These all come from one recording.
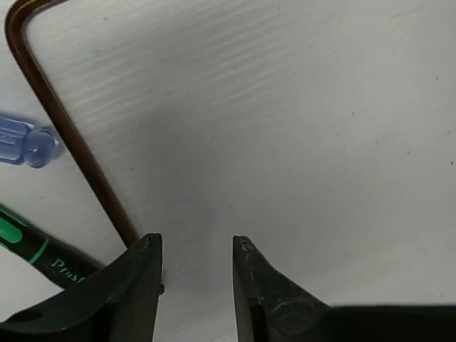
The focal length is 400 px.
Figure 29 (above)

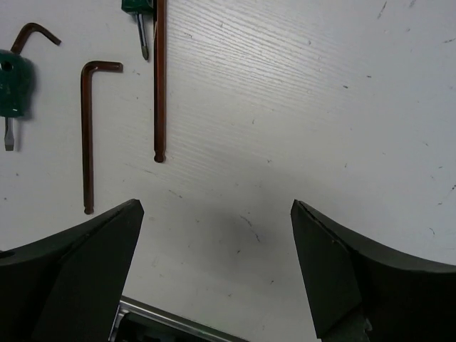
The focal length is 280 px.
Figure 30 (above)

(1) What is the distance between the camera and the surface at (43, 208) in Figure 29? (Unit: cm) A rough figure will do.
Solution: The surface at (43, 208) in Figure 29 sits 17 cm from the camera.
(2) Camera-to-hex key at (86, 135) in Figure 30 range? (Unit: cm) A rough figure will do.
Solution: The distance between the lens and the hex key at (86, 135) in Figure 30 is 28 cm.
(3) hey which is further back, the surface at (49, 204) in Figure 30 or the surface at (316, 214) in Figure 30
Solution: Of the two, the surface at (49, 204) in Figure 30 and the surface at (316, 214) in Figure 30, the farther is the surface at (49, 204) in Figure 30.
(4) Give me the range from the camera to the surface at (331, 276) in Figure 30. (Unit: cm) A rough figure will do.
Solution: The surface at (331, 276) in Figure 30 appears at a camera distance of 10 cm.
